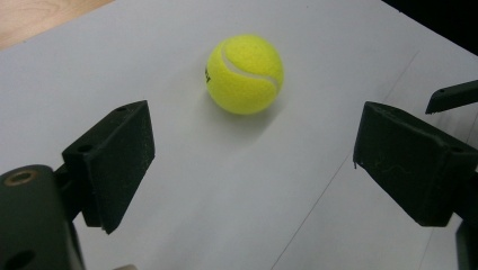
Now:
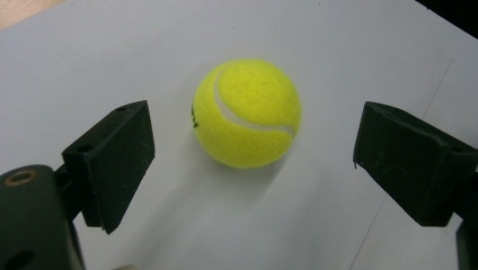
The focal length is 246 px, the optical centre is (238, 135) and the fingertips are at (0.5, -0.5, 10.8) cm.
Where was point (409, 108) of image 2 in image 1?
[378, 86]
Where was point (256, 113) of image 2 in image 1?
[250, 65]
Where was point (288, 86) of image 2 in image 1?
[272, 50]
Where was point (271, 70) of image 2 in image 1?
[261, 40]
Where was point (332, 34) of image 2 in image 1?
[317, 29]
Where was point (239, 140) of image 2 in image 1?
[238, 84]
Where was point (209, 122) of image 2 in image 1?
[217, 73]
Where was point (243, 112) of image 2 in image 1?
[241, 64]
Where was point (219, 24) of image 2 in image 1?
[226, 20]
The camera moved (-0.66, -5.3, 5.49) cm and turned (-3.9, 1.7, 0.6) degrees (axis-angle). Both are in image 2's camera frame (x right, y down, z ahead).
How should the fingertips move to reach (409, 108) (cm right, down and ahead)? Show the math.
Match in image 1: (378, 86)
Lens distortion: small
Corrected for the turn = (378, 86) rotated by (3.9, -1.7, -0.6) degrees = (370, 68)
Shift in y = 68 - 108 = -40 px
Pixels from centre = 68 - 135 = -67 px
Depth = (focal length * move down - pixels from centre * move ahead) / shift = (246 * (-5.3) - (-67) * 5.49) / (-40) = (-1303.8 - (-367.83)) / (-40) = -935.97 / (-40) = 23.4 cm
Right of the camera ≈ 16.5 cm
Down from the camera ≈ -2.6 cm
From the fingertips = (right, down, depth) - fingertips = (16.5, -2.6, 23.4) - (0.5, -0.5, 10.8) = (16.0, -2.1, 12.6) cm
If I closed now, would that point be between the fingertips? no
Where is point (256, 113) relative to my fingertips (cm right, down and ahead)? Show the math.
Match in image 1: (250, 65)
Lens distortion: small
Corrected for the turn = (250, 65) rotated by (3.9, -1.7, -0.6) degrees = (242, 47)
Shift in y = 47 - 113 = -66 px
Pixels from centre = 47 - 135 = -88 px
Depth = (focal length * move down - pixels from centre * move ahead) / shift = (246 * (-5.3) - (-88) * 5.49) / (-66) = (-1303.8 - (-483.12)) / (-66) = -820.68 / (-66) = 12.4 cm
Right of the camera = (x - centre x) * depth / focal length = (256 - 238) * 12.4 / 246 = 0.9 cm
Down from the camera = (y - centre y) * depth / focal length = (113 - 135) * 12.4 / 246 = -1.1 cm
From the fingertips = (right, down, depth) - fingertips = (0.9, -1.1, 12.4) - (0.5, -0.5, 10.8) = (0.4, -0.6, 1.6) cm
If I closed now, would that point be between the fingertips? no
